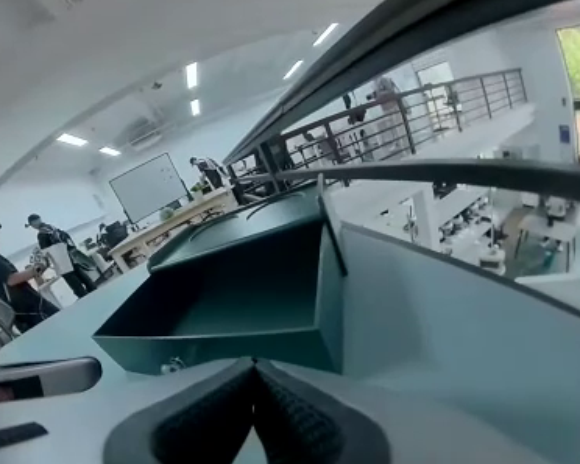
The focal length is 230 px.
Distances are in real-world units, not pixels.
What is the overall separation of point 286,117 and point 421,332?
0.614 meters

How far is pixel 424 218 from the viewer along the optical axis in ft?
11.679

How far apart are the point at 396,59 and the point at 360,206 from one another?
9.104 feet

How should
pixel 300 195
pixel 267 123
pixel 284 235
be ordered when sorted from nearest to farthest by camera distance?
pixel 284 235 < pixel 300 195 < pixel 267 123

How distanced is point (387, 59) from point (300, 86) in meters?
0.233

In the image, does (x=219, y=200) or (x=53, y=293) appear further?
(x=53, y=293)

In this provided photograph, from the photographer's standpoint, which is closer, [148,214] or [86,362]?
[86,362]

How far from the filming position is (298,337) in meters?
0.128

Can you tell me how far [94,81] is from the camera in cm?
166.0

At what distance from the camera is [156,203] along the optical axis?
3.804 meters

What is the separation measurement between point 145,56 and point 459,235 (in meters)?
5.386

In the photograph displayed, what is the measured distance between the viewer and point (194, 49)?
6.400ft

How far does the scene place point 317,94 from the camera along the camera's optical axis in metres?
0.443

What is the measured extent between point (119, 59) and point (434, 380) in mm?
2979

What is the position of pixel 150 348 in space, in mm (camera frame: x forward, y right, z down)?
(155, -110, 93)

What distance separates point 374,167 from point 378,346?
361mm

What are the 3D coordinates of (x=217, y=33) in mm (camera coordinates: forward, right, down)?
(1987, -667, -2079)

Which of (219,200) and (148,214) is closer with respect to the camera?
(219,200)

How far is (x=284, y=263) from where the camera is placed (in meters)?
0.261

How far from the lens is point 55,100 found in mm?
1537

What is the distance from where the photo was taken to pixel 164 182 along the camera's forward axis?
152.26 inches

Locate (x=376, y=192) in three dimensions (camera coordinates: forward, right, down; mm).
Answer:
(2944, 1090, -502)

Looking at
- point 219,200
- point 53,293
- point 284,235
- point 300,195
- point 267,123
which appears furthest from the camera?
point 53,293
